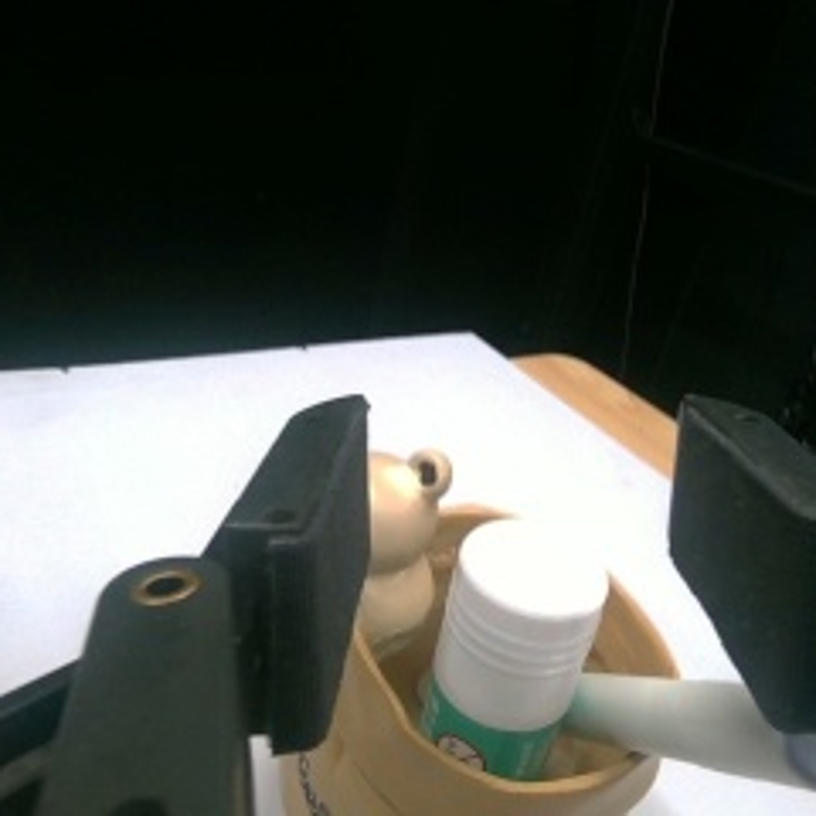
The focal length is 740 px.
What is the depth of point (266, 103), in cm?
101.1
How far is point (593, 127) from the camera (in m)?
1.263
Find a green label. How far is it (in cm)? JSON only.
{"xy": [498, 753], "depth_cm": 12.7}
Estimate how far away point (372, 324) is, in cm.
127.9
